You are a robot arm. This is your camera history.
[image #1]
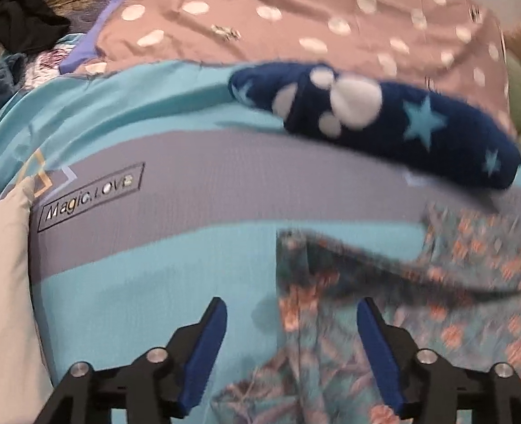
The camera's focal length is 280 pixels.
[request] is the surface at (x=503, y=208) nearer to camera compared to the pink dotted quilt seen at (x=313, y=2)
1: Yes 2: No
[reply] 1
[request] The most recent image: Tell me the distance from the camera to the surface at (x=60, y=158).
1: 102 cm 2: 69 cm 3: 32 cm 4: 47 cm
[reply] 3
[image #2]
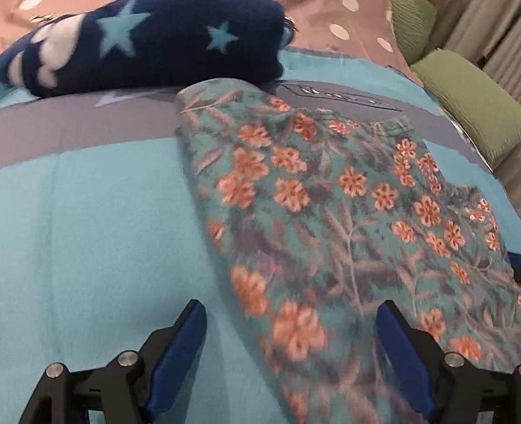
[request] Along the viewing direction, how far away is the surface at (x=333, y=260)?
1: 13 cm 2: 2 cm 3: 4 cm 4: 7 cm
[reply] 1
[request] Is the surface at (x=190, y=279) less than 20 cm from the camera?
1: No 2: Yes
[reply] 2
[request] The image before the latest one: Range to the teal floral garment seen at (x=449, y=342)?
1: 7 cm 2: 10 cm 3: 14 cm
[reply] 3
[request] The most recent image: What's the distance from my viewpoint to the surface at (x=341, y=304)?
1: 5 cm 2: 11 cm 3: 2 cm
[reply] 2
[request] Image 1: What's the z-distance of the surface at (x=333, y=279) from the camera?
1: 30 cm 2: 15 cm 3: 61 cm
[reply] 2
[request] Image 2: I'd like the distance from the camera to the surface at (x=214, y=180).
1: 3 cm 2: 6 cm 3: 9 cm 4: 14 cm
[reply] 4
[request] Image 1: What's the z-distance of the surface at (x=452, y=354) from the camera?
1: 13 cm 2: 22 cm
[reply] 1
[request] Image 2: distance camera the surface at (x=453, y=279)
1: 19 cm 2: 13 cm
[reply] 2
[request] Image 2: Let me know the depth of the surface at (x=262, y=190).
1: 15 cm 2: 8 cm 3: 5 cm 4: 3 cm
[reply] 1
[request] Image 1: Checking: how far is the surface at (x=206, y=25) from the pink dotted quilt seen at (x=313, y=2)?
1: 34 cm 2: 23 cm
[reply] 1
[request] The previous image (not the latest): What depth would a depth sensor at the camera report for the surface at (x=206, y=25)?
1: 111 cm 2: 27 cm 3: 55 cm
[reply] 3
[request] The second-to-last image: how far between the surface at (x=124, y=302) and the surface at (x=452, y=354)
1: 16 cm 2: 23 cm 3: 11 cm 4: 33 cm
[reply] 2
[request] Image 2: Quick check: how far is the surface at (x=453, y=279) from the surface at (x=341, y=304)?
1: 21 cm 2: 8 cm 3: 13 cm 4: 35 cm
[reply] 2
